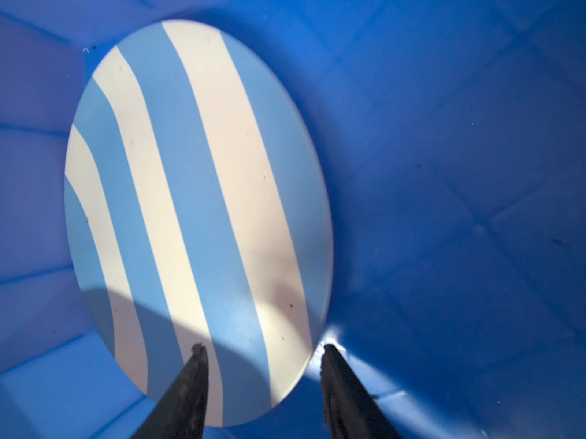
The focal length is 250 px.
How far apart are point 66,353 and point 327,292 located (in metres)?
0.202

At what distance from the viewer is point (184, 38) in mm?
107

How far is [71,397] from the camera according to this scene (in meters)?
0.142

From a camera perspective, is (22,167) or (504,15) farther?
(22,167)

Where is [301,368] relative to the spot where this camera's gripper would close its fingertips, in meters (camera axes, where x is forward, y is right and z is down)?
(0.009, 0.015, 0.008)

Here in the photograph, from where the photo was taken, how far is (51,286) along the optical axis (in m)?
0.159

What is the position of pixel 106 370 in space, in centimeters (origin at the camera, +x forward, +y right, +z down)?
(16.4, -13.5, 10.2)

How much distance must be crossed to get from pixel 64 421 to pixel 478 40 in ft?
0.823

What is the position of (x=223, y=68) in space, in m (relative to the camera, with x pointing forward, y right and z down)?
(0.102, -0.030, -0.061)

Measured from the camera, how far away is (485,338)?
0.085 meters

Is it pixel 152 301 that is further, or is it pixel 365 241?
pixel 152 301

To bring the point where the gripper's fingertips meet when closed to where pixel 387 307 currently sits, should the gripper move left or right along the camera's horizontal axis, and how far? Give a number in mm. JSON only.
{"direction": "right", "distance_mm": 46}

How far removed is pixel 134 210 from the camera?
142 mm

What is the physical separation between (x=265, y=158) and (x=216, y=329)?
0.278 feet

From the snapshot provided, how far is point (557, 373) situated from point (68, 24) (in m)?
0.261

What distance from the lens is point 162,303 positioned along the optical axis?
14.0 centimetres

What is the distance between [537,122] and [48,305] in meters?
0.268

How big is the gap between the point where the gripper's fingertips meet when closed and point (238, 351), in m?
0.031

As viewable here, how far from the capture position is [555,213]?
2.96 inches

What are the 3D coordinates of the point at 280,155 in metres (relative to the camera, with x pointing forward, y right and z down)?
(0.098, -0.006, -0.024)

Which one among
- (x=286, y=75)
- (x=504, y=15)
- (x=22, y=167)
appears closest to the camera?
(x=504, y=15)

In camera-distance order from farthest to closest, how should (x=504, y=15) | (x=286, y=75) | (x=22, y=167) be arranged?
(x=22, y=167)
(x=286, y=75)
(x=504, y=15)

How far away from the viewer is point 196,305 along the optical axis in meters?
0.128

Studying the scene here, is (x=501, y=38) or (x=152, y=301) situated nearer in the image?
(x=501, y=38)

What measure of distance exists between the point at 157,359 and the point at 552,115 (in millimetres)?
202

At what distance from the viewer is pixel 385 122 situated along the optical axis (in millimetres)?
89

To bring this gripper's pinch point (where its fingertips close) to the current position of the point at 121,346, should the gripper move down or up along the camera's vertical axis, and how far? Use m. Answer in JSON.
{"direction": "down", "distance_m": 0.034}
